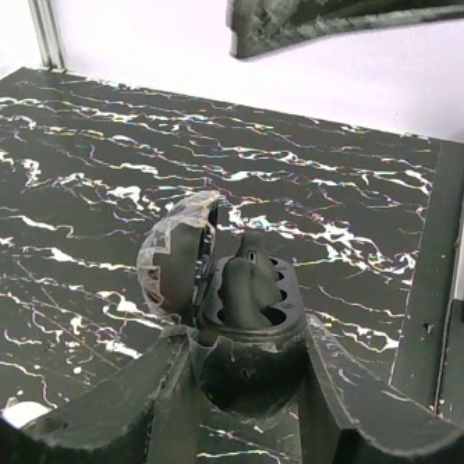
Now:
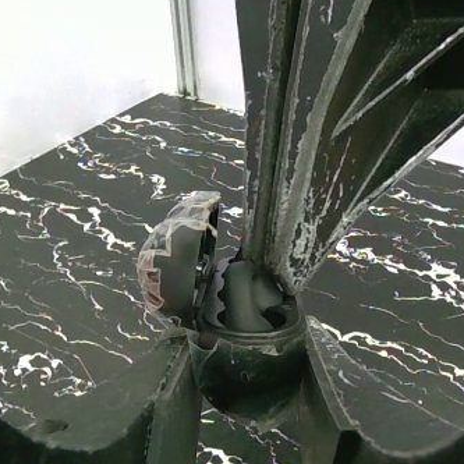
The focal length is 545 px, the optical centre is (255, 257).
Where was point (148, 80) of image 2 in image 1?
[5, 54]
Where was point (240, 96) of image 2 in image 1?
[110, 64]
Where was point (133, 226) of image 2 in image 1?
[8, 219]
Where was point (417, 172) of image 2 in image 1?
[301, 132]
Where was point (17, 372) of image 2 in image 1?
out of view
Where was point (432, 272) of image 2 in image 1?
[327, 233]
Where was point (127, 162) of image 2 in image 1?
out of view
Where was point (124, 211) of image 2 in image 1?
out of view
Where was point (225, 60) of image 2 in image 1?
[90, 27]
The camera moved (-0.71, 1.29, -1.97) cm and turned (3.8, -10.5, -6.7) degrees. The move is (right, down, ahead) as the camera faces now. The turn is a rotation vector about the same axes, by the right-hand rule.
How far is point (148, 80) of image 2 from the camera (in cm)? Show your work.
In image 1: (5, 54)
Lens distortion: small
With the camera's turn undone = (5, 54) rotated by (-3.8, 10.5, 6.7) degrees = (142, 85)
Disparity in x = 142 - 148 = -6 px, too small to triangulate
Estimated depth ≈ 98.8 cm
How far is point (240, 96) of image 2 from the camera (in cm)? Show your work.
In image 1: (110, 64)
Lens distortion: small
With the camera's turn undone = (110, 64) rotated by (-3.8, 10.5, 6.7) degrees = (235, 99)
Disparity in x = 235 - 240 = -5 px, too small to triangulate
Estimated depth ≈ 101.3 cm
